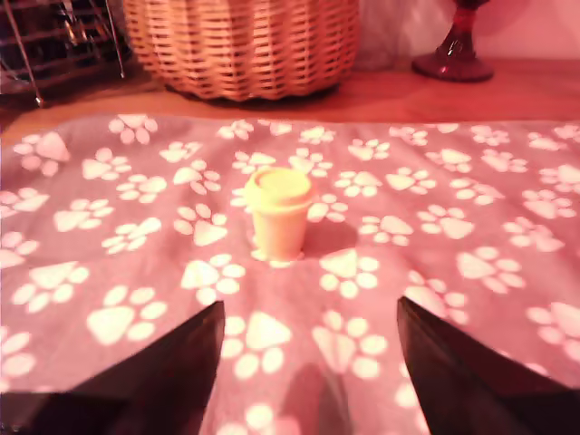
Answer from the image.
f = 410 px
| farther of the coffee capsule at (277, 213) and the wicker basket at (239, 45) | the wicker basket |
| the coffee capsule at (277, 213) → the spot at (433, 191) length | 131 mm |
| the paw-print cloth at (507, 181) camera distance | 286 mm |
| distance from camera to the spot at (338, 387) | 159 mm |
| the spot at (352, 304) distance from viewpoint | 194 mm |
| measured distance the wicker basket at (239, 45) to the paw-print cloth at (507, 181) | 229 mm |
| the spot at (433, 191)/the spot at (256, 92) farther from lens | the spot at (256, 92) |
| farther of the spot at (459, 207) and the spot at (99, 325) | the spot at (459, 207) |
